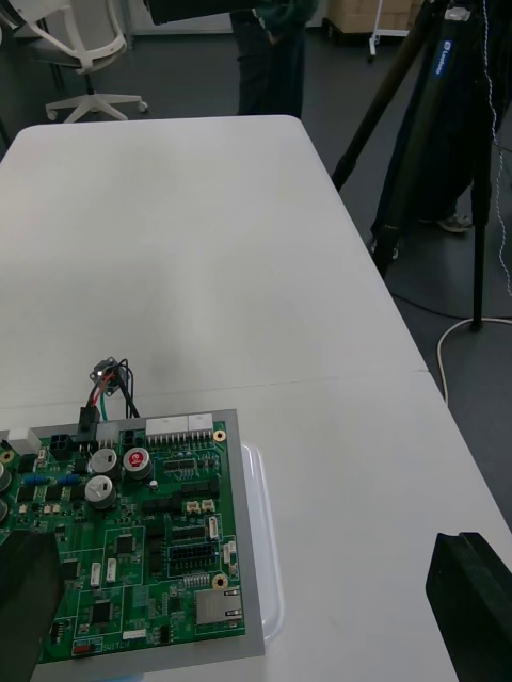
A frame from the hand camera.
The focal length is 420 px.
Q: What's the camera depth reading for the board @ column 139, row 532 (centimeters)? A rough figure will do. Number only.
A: 27
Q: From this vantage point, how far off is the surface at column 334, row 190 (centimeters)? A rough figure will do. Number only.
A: 86
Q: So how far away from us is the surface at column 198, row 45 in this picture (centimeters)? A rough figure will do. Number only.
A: 415
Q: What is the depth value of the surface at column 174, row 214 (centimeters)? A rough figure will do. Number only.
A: 79
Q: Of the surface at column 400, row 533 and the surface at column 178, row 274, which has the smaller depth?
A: surface at column 400, row 533
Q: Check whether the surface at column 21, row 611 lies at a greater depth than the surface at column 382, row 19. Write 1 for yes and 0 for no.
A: 0
